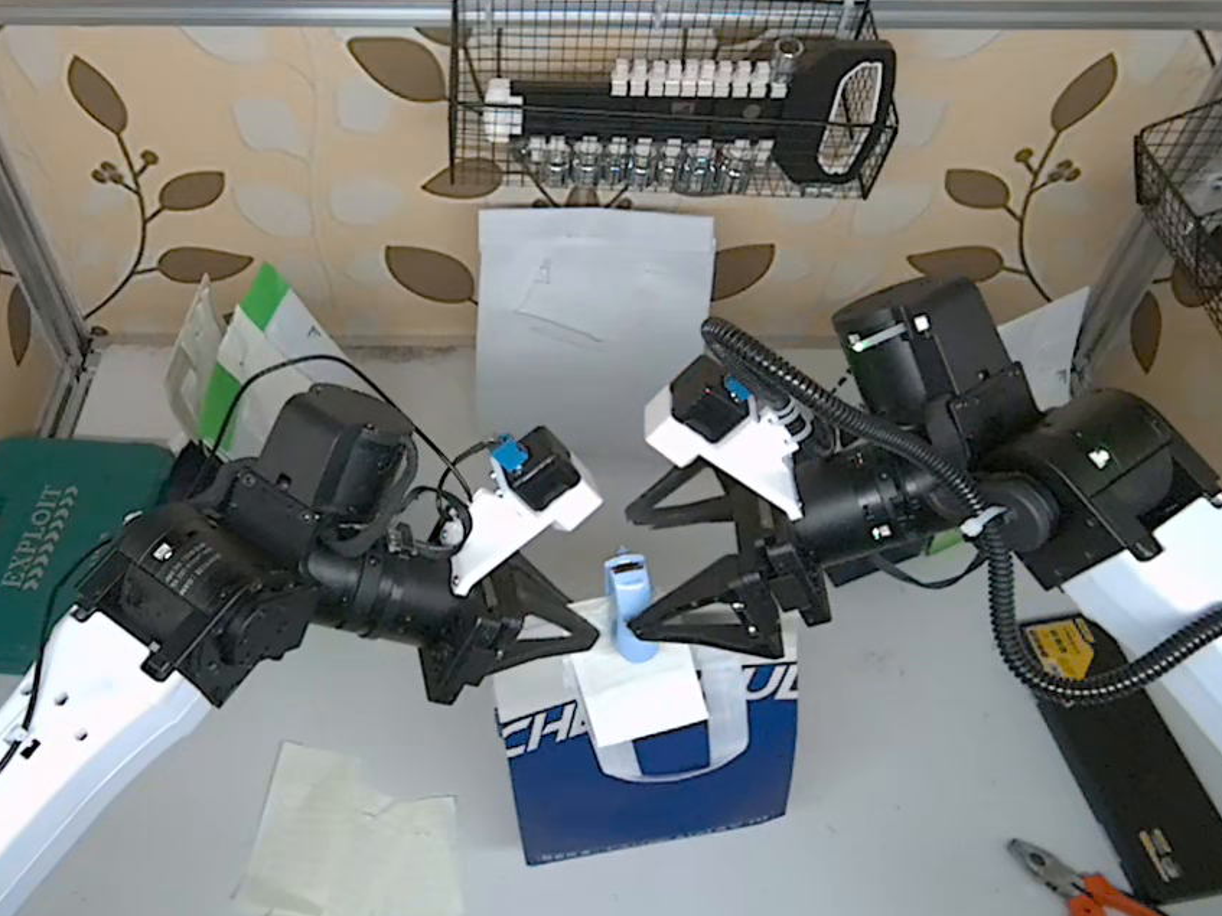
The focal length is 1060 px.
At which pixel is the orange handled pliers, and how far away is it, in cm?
(1081, 892), 82.7 cm
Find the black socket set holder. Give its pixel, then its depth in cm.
(815, 113), 85.6 cm
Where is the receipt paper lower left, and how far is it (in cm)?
(406, 851), 87.0 cm
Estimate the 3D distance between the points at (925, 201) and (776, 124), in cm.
33.6
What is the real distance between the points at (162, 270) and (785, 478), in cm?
86.5
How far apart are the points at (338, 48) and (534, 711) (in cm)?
65.3
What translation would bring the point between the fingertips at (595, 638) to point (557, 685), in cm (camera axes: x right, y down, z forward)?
-2.1, 3.1, 1.6
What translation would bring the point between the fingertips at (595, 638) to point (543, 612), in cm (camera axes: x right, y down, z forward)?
-3.2, -2.2, -4.2
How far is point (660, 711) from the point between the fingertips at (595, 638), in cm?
6.8
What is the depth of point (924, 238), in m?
1.138
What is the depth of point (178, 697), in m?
0.452
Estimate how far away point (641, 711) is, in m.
0.651
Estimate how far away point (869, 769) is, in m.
0.914
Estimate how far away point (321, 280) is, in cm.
120.3
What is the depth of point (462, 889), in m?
0.847
